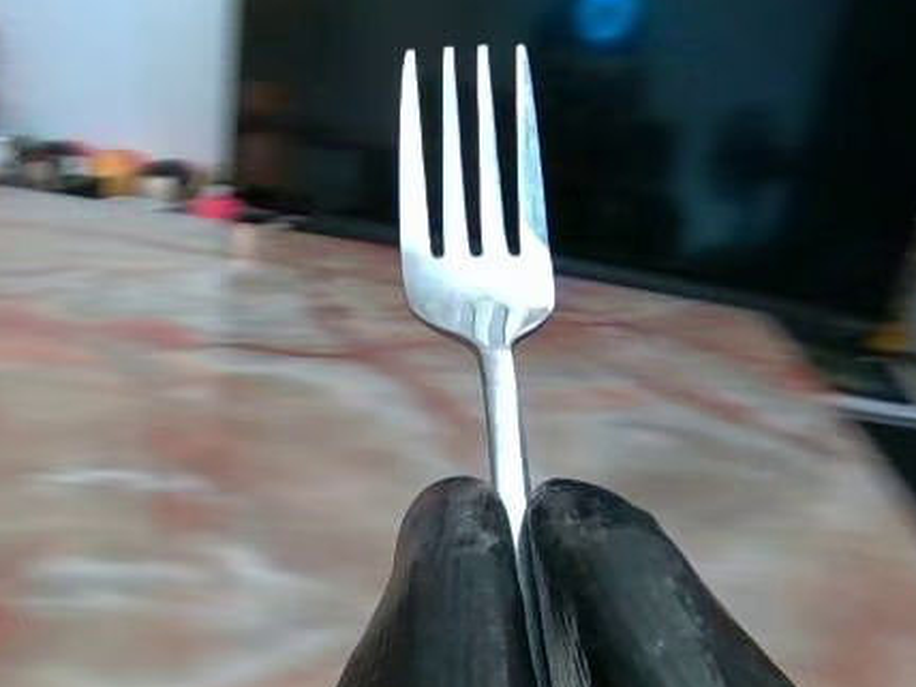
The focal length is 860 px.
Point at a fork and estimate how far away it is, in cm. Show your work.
Position in the image: (484, 298)
Opposite edges: (410, 302), (553, 286)
Apparent span = √((553 − 410)² + (302 − 286)²) = 144 px
True span ≈ 2.1 cm
Distance from the camera = focal length × true span ÷ apparent span = 860 × 2.1 ÷ 144 = 12.5 cm
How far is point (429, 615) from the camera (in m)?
0.07
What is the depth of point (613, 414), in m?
0.48
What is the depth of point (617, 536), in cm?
7.6
